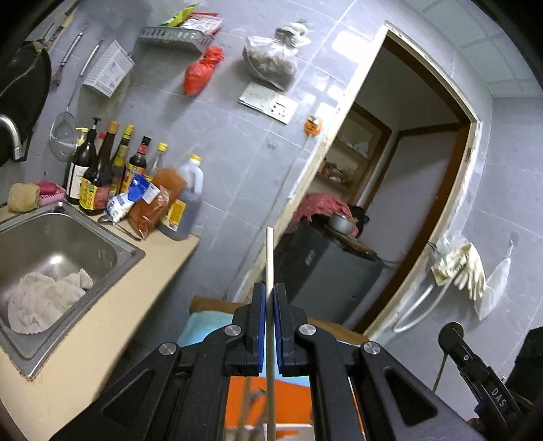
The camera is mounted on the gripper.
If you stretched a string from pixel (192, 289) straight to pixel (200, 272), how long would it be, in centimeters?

around 8.6 centimeters

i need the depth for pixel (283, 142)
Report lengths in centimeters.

around 61.0 centimeters

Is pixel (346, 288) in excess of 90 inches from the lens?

no

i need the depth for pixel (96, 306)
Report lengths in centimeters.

around 24.7 centimeters

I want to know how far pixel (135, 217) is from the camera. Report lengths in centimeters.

around 50.4 centimeters

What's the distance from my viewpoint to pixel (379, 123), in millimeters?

around 1669 millimeters

